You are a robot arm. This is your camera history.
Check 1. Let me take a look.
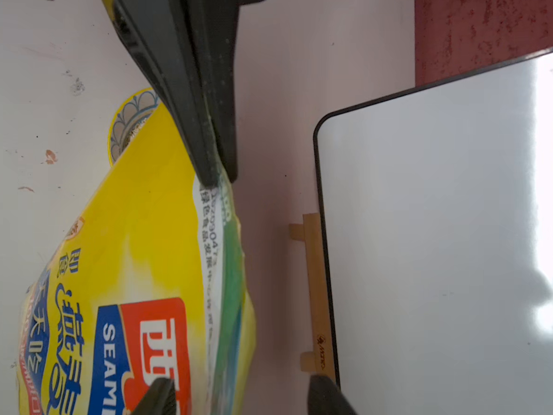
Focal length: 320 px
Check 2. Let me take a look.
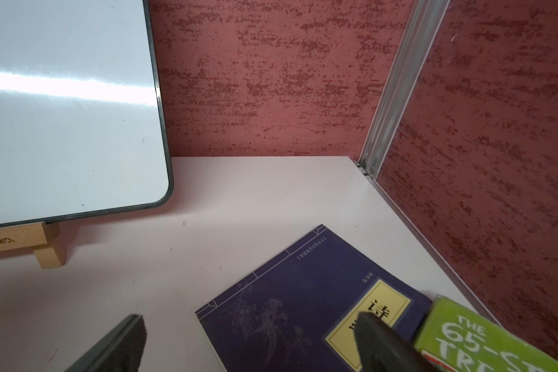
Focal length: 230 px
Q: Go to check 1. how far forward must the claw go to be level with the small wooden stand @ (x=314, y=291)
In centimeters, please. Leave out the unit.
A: 22.9
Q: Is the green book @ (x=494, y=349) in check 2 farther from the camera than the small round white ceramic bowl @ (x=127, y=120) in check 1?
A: no
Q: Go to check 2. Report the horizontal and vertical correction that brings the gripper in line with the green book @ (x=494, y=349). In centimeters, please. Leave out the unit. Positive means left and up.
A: [-19.0, -8.7]
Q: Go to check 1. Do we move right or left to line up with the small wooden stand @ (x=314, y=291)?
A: right
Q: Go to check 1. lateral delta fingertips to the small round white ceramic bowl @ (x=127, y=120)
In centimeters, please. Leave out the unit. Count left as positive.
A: +11.1
